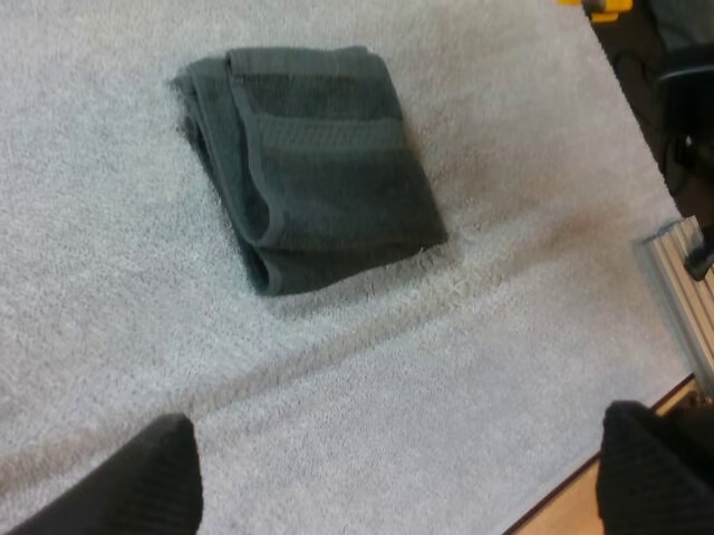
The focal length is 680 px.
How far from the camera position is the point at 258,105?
43.0 centimetres

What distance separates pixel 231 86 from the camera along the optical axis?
1.389 feet

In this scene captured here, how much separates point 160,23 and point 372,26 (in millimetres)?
163

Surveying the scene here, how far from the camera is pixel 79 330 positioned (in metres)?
0.350

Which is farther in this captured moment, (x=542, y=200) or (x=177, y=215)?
(x=542, y=200)

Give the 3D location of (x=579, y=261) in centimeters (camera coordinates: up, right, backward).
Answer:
(1.5, 17.4, -57.1)

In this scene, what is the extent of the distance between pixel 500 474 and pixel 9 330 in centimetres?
31.8

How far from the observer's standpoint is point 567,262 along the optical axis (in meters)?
0.563

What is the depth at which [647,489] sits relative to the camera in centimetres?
8.5

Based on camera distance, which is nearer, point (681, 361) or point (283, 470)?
point (283, 470)

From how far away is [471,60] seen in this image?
0.562 m

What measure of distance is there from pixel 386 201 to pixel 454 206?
6.8cm

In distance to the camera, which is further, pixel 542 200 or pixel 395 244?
pixel 542 200

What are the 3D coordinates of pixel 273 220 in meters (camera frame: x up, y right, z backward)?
(0.036, -0.059, -0.411)

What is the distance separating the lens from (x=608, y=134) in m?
0.639

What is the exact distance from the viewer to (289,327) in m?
0.413

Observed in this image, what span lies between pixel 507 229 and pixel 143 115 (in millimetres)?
281

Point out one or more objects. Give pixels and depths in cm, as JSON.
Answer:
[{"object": "folded towel", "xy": [318, 168], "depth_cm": 44.4}]
